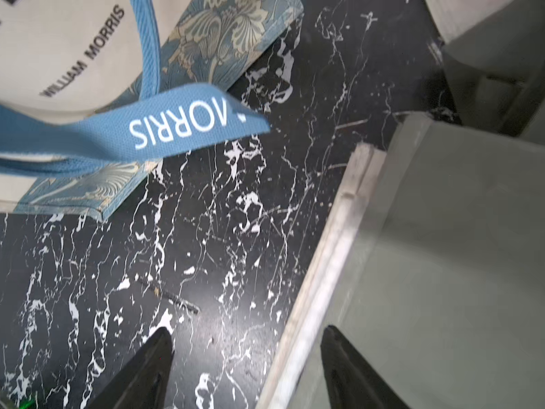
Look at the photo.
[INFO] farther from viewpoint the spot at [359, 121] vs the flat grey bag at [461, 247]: The spot at [359, 121]
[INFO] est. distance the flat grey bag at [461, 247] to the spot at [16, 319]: 55 cm
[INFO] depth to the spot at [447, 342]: 15 cm
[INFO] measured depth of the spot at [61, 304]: 29 cm
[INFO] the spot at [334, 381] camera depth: 8 cm
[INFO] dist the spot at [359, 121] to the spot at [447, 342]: 17 cm
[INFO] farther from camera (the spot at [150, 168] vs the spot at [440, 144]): The spot at [150, 168]
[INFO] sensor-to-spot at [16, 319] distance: 30 cm
